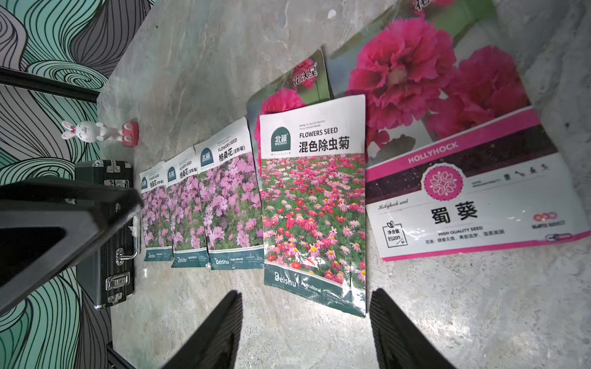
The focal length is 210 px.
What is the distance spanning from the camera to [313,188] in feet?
0.654

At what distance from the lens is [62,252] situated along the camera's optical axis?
12.1 cm

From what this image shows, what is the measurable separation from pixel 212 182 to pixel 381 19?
0.256 meters

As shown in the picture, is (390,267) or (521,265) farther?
(390,267)

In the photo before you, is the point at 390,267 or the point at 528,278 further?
the point at 390,267

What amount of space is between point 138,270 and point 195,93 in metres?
0.390

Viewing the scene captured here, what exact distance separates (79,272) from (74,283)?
152 mm

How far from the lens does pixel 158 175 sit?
38.6cm

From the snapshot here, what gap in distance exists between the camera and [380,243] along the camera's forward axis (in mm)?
165

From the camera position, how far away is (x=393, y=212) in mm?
160

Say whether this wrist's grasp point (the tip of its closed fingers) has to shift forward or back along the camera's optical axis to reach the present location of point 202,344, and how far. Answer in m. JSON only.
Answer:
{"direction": "back", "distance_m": 0.031}

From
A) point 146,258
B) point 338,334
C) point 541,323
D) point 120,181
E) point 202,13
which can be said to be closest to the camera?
point 541,323

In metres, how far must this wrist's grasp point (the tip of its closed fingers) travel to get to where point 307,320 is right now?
0.135

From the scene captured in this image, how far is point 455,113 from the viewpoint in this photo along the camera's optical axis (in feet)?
0.453

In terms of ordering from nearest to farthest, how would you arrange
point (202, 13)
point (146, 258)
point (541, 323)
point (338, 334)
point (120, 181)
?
point (541, 323) < point (338, 334) < point (202, 13) < point (146, 258) < point (120, 181)

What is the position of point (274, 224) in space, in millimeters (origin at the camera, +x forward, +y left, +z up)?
(226, 28, -43)

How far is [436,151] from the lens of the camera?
144 millimetres

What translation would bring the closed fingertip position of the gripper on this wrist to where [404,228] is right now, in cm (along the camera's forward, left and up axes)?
(6.0, -7.7, 1.8)

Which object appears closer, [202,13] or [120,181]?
[202,13]

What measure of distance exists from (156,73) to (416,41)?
45.2cm

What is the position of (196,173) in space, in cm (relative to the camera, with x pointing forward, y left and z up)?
(31.2, 15.7, 1.3)

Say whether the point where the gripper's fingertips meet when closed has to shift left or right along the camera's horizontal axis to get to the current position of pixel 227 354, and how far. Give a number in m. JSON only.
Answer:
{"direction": "left", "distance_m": 0.030}

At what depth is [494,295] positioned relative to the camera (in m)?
0.128

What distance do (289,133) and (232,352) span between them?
0.172m

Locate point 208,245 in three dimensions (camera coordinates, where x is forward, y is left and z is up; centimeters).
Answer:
(29.3, 13.0, -8.3)

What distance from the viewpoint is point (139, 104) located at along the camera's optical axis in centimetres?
44.4

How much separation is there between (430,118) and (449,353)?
15.2 cm
